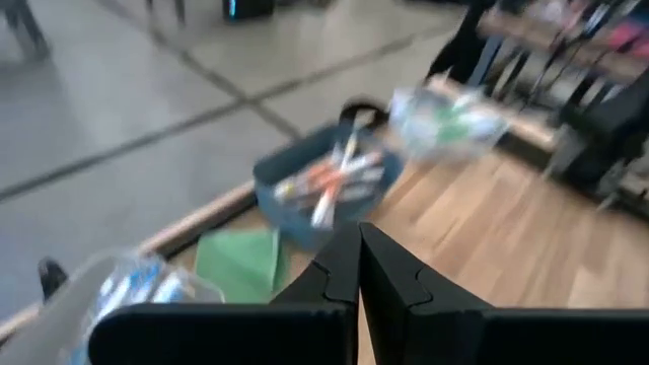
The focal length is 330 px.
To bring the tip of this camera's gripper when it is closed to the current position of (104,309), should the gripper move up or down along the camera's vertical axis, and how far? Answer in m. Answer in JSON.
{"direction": "down", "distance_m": 0.089}

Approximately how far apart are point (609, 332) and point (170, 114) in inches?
89.14

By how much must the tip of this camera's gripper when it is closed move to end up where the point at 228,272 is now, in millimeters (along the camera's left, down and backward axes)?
(126, 84, -279)

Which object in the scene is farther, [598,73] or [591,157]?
[598,73]

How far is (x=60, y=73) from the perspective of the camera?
2142 millimetres

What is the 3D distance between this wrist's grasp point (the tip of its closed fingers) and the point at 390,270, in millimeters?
39

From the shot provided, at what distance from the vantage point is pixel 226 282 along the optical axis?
1.252 ft

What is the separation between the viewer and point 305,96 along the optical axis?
2.408 metres

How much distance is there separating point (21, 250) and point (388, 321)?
169.0 centimetres

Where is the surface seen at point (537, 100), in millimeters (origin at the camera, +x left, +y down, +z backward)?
(-1613, -643, -2482)

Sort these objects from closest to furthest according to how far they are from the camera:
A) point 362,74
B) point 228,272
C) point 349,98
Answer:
point 228,272
point 349,98
point 362,74

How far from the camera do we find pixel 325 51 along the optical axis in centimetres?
303.6

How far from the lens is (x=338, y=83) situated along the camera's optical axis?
2.640m

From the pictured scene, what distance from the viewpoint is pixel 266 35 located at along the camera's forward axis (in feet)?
10.163

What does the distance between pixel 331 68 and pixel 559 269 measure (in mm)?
2608

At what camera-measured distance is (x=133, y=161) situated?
5.532 ft

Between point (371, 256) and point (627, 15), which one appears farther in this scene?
point (627, 15)

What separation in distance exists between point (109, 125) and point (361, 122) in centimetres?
178.4

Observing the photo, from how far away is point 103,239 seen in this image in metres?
1.343

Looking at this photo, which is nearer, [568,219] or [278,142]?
[568,219]

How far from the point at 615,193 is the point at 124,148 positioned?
1991mm

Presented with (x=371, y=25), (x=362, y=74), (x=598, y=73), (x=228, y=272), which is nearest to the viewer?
(x=228, y=272)

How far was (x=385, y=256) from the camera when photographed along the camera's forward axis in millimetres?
78

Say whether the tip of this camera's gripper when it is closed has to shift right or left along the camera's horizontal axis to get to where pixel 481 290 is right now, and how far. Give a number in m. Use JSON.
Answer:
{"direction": "right", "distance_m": 0.199}

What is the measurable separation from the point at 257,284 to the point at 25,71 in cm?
267.0

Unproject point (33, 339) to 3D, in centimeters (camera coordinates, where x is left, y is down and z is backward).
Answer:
(23.2, 12.2, -25.8)

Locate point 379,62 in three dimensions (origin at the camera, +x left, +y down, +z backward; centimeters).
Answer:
(-49.8, -114.7, -306.0)
